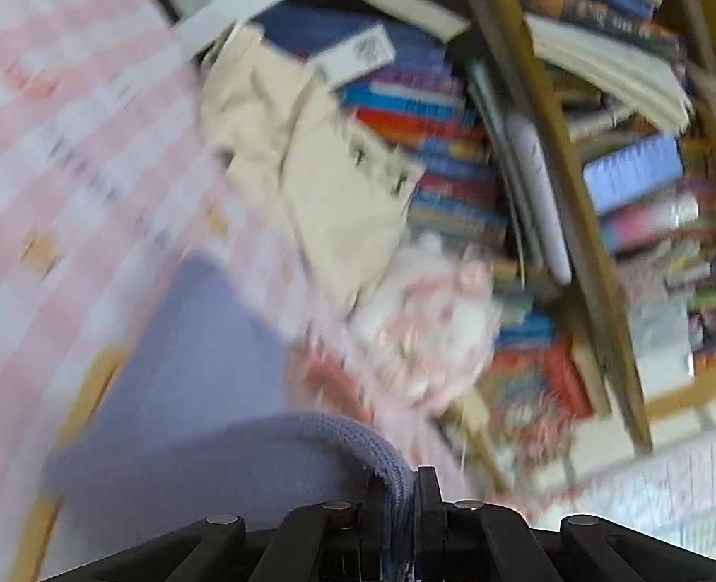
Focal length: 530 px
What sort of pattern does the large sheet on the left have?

checks with small printed motifs

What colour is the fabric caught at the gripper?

lavender purple

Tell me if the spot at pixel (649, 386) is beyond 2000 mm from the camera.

no

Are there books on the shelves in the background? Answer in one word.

Yes

